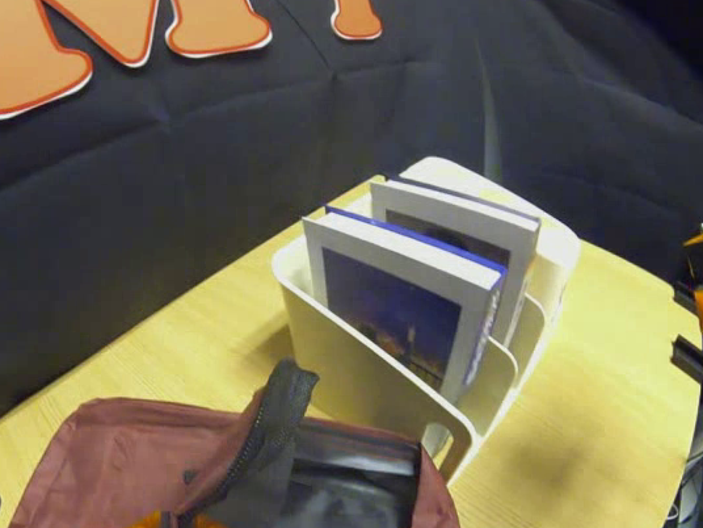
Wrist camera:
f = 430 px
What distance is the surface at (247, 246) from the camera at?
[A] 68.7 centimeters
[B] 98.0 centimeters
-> A
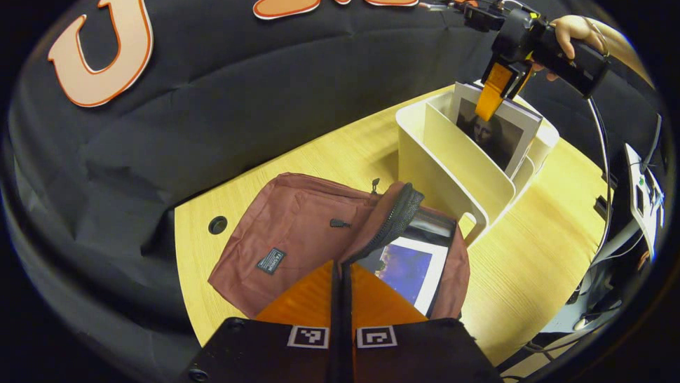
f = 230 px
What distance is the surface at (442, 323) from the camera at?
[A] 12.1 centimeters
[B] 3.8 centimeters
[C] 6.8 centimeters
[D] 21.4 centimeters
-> C
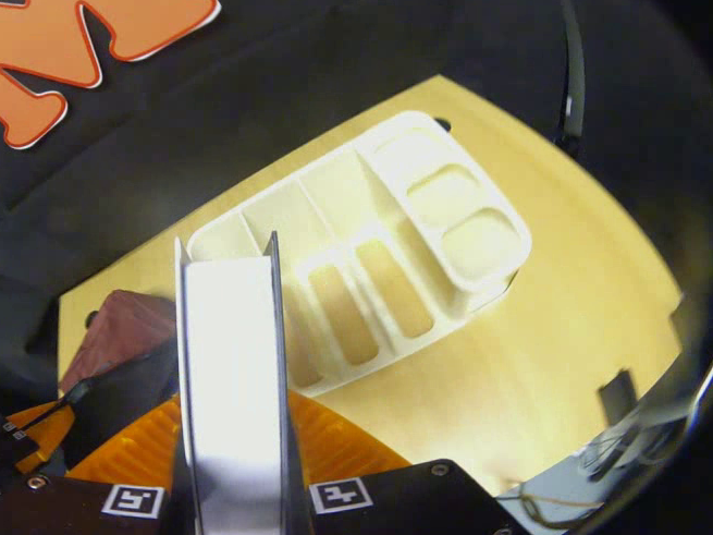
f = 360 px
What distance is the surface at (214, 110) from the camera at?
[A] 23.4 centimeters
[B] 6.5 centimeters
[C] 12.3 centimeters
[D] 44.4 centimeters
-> D
